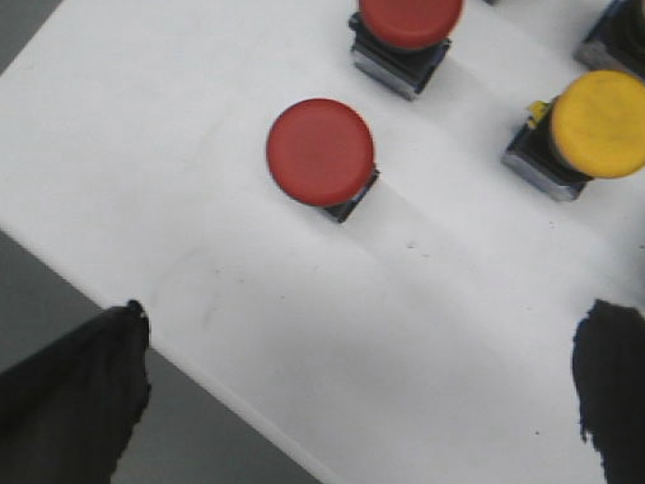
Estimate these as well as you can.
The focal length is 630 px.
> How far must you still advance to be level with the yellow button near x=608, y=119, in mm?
119
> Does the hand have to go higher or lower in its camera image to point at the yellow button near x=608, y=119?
up
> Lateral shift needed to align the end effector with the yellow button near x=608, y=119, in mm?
right 86
